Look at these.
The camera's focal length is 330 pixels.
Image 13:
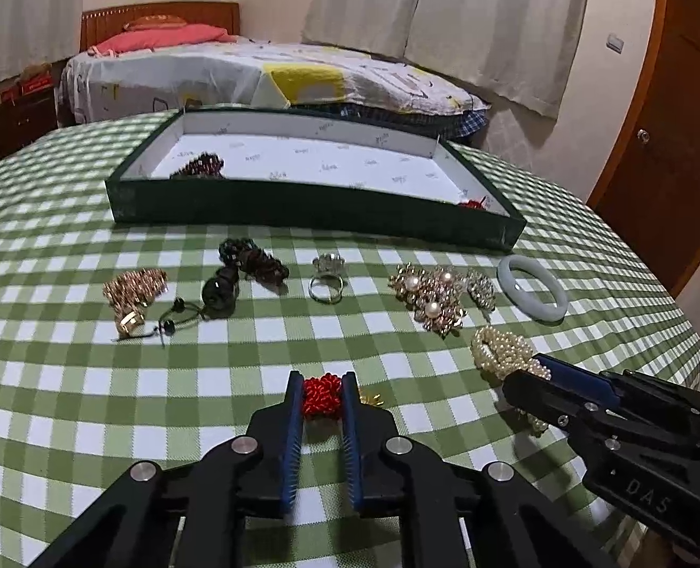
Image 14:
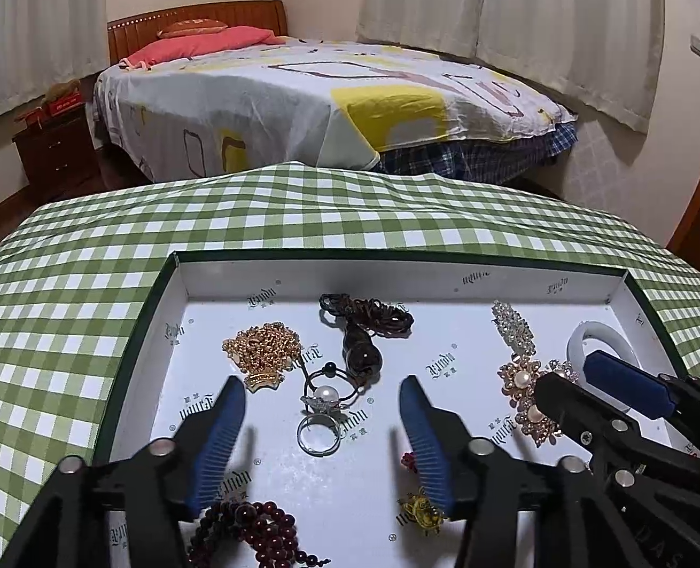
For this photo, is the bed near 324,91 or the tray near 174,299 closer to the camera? the tray
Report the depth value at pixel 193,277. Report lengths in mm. 170 mm
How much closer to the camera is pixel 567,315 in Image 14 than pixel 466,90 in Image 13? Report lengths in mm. 1245 mm
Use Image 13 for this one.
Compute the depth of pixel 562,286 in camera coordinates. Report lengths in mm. 256 mm
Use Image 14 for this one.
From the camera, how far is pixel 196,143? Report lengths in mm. 569 mm
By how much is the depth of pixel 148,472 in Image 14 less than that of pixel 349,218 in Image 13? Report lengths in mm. 166 mm
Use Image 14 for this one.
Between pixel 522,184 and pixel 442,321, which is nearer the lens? pixel 442,321
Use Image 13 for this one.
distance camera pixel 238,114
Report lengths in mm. 330 mm
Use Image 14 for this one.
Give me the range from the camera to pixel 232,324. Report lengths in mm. 169 mm
